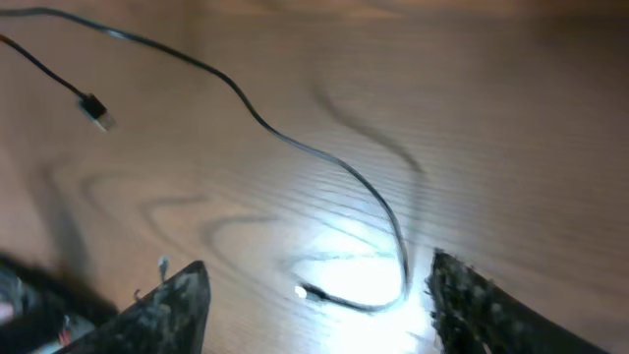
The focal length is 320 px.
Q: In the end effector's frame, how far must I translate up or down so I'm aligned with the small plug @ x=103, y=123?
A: 1.2 in down
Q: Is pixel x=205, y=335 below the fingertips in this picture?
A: yes
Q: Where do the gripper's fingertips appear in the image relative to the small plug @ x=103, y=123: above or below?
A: below
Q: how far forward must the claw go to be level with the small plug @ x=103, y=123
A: 11.8 in
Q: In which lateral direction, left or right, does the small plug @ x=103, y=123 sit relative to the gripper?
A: left
